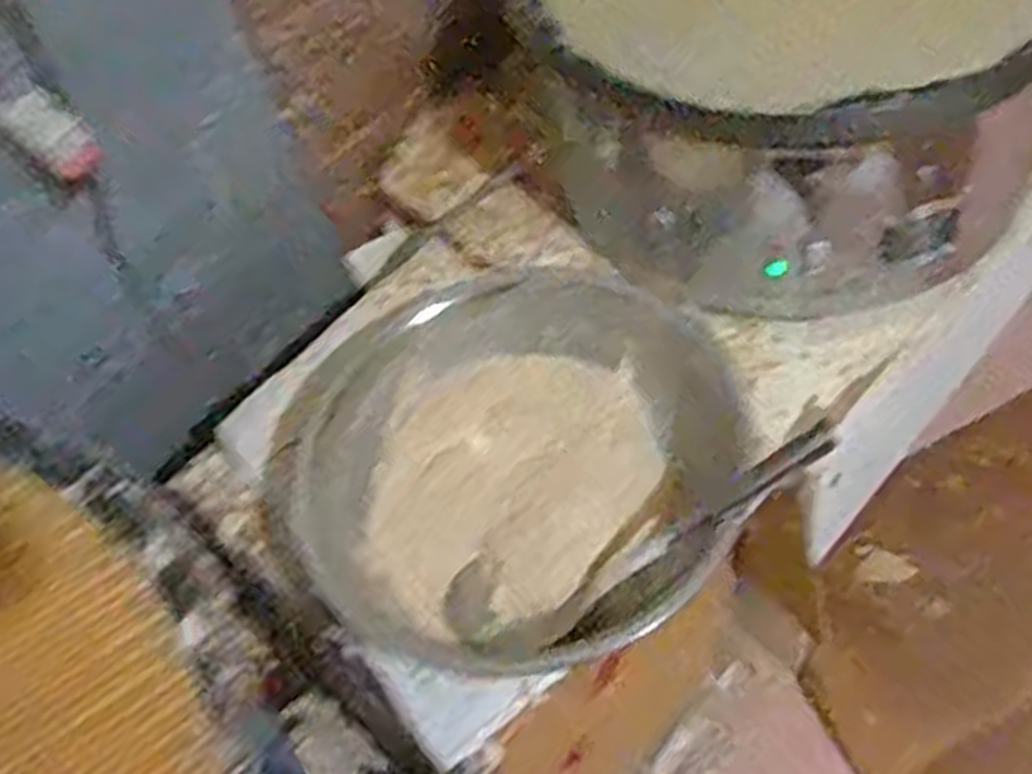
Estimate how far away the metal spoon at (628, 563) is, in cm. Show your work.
Opposite edges: (447, 605), (834, 448)
Actual size across the view ≈ 33.7 cm
Size in pixels = √((834 − 447)² + (605 − 448)²) = 418 px
Focal length ≈ 1100 px
Distance from the camera = focal length × actual size / size in pixels = 1100 × 33.7 / 418 = 88.7 cm
